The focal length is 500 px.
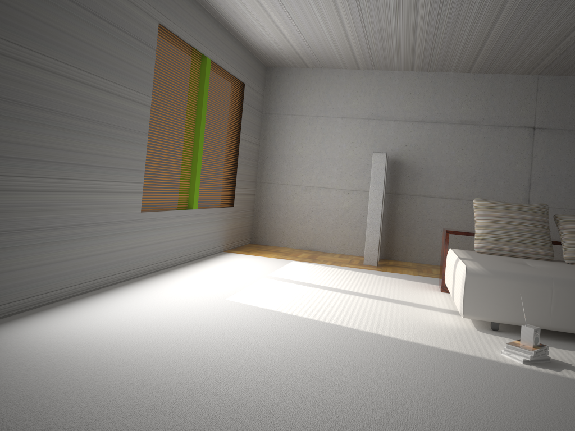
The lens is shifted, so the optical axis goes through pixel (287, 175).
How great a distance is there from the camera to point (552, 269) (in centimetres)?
453

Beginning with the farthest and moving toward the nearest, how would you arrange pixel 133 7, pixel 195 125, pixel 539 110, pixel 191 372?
1. pixel 539 110
2. pixel 195 125
3. pixel 133 7
4. pixel 191 372

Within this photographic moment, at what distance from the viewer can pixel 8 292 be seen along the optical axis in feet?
11.1

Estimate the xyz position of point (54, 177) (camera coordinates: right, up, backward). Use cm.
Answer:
(-175, -1, -372)

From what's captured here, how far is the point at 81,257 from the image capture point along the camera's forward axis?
13.5 ft

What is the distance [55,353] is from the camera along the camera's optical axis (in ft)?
9.18

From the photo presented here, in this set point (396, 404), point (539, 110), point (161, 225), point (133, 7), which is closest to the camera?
point (396, 404)

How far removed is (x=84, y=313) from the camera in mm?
3632

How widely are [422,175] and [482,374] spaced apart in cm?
529

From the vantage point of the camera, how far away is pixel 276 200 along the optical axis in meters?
8.68

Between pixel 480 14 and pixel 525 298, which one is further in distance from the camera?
pixel 480 14

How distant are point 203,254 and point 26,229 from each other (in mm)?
3332

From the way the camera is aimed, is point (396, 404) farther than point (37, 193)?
No

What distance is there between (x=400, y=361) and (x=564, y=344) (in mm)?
1650

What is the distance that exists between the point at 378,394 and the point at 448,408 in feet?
1.16

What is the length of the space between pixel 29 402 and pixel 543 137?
772cm

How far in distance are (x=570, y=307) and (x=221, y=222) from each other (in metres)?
4.61

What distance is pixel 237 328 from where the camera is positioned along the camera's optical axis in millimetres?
3602

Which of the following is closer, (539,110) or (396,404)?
(396,404)

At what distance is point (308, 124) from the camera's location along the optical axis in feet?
28.2

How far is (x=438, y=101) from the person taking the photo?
8.12 m

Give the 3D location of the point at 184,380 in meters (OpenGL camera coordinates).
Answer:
(-0.54, -1.07, -2.59)

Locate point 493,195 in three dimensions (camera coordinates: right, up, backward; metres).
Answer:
(3.26, -0.30, -7.87)
